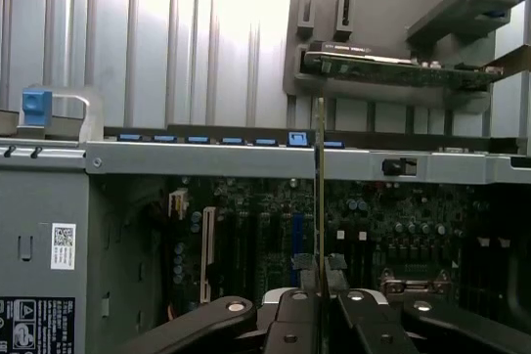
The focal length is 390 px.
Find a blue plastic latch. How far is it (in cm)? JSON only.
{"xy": [37, 101], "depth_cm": 21.3}
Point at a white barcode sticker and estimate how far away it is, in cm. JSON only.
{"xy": [64, 245], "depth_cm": 21.4}
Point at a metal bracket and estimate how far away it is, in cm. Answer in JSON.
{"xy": [523, 60], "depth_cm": 27.7}
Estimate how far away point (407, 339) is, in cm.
8.4
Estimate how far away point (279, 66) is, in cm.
38.0
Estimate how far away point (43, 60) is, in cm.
36.8
